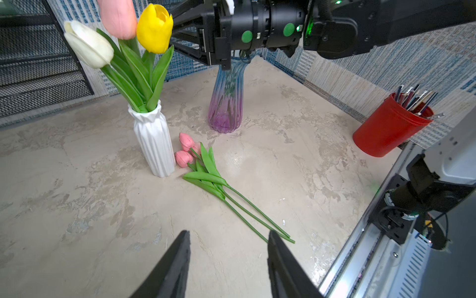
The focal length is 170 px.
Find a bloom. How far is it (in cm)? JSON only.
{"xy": [93, 50], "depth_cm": 16.7}
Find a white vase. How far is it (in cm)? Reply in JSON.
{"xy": [151, 128], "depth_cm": 29.0}
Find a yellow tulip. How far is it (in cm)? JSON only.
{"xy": [156, 22], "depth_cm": 16.4}
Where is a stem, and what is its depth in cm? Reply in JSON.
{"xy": [228, 186], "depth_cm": 38.4}
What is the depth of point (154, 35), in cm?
16.9
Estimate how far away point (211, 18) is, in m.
0.194
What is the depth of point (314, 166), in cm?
47.5
